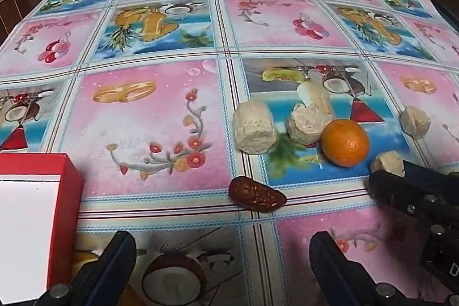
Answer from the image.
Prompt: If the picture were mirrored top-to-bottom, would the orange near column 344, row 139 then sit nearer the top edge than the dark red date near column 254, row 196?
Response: no

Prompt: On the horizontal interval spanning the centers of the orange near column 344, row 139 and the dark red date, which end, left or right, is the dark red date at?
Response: left

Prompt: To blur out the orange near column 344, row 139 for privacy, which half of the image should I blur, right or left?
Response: right

